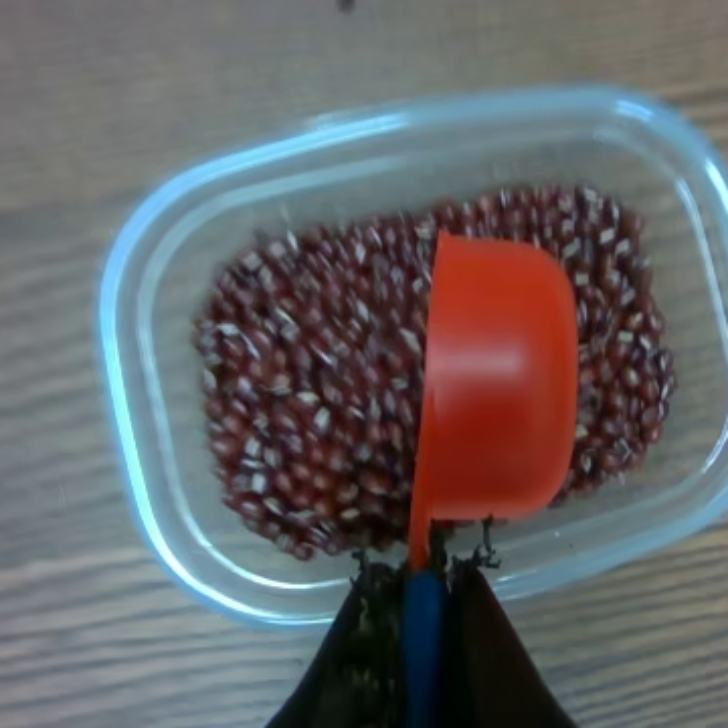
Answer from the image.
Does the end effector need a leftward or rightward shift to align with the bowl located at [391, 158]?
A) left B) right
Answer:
A
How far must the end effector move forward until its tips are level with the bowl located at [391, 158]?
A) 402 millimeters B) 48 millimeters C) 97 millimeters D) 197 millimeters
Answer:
C
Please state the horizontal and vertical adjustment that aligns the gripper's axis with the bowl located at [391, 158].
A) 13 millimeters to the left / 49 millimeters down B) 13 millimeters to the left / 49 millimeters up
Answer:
B
